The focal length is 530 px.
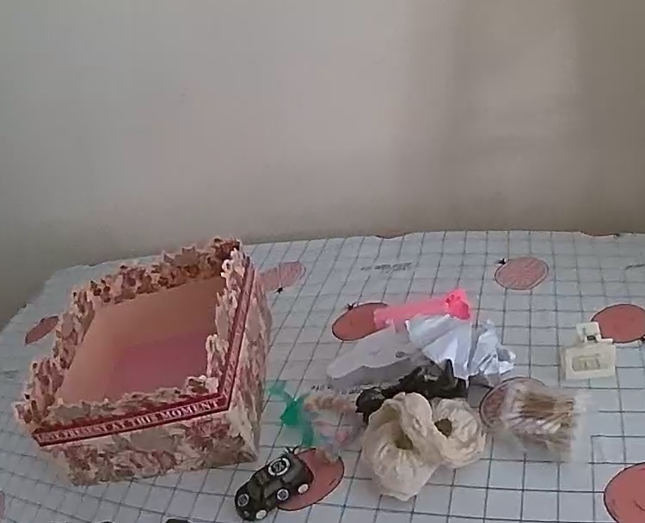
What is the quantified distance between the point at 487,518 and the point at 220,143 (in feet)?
2.054

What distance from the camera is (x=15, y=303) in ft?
3.846

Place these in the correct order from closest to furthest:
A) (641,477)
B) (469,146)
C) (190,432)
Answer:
(641,477), (190,432), (469,146)

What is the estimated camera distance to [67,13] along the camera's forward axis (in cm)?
71.3

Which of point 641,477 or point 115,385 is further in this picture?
point 115,385

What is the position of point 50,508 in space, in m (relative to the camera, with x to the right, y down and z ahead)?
(-0.296, 0.234, 0.455)

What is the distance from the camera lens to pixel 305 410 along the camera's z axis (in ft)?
1.567

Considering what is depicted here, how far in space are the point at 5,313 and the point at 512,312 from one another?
124.6 centimetres

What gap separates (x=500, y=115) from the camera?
629 millimetres

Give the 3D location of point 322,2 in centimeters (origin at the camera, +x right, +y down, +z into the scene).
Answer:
(-1.3, -33.2, 61.8)

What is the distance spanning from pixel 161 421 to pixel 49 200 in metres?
0.718

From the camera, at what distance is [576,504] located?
324 mm

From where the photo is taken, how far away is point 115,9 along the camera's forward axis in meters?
0.693

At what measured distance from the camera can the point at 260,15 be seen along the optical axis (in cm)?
64.9

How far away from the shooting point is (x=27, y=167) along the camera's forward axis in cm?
91.3

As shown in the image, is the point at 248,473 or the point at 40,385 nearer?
the point at 248,473

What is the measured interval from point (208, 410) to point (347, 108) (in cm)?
44.1

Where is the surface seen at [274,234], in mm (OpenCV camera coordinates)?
(-75, -43, 829)

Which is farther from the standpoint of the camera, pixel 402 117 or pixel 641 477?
pixel 402 117

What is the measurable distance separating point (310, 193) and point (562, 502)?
1.827 feet

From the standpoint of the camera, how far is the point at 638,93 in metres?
0.548

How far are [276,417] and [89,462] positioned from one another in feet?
0.626

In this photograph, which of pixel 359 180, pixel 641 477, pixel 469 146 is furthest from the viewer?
pixel 359 180
